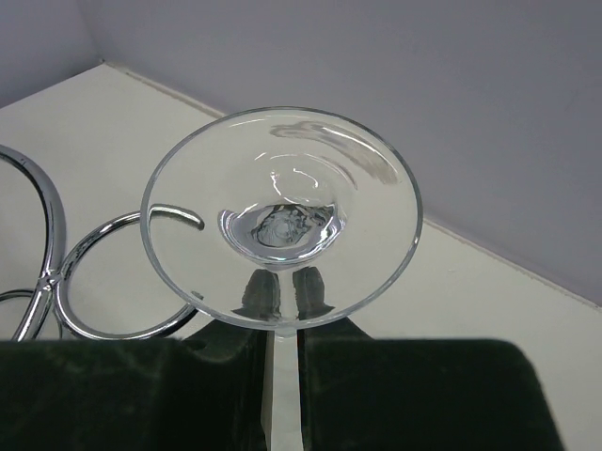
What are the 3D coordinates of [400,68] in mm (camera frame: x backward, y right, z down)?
(-350, 92, -152)

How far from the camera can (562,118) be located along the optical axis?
291 millimetres

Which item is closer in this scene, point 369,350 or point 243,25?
point 369,350

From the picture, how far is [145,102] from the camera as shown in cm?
58.9

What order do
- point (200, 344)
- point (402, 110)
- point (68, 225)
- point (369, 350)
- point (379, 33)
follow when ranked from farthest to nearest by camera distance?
point (68, 225)
point (402, 110)
point (379, 33)
point (200, 344)
point (369, 350)

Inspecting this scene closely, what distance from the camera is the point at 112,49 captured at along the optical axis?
0.67 m

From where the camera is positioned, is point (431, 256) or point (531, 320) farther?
point (431, 256)

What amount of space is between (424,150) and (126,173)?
37.0 cm

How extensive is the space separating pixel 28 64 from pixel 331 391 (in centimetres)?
82.6

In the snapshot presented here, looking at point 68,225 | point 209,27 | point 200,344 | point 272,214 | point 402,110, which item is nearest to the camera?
point 200,344

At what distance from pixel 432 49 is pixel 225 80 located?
309mm

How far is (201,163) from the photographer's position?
100mm

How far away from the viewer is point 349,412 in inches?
1.16

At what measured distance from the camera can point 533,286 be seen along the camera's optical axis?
14.80 inches

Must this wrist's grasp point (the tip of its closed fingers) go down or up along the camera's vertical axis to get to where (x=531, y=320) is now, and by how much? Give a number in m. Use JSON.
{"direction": "down", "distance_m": 0.070}

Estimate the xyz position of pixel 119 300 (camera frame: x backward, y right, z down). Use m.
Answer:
(-0.361, -0.181, 0.072)

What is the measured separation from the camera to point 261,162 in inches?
4.06

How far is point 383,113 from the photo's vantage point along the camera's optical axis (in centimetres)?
39.5

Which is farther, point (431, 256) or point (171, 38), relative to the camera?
point (171, 38)

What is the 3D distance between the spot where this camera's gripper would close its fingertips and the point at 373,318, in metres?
0.23

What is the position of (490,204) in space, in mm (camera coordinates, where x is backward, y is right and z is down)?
(-381, 194, -24)

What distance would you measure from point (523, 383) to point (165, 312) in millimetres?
361

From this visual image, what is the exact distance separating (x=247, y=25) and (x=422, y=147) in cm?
25.2

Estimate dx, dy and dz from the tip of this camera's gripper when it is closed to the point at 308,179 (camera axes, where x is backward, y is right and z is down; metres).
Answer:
(0.047, 0.007, -0.033)

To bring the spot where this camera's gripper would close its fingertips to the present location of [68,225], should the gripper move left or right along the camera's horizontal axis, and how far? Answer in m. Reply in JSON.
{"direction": "left", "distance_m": 0.265}

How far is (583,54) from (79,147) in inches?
22.63

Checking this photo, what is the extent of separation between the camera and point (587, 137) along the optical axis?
0.29m
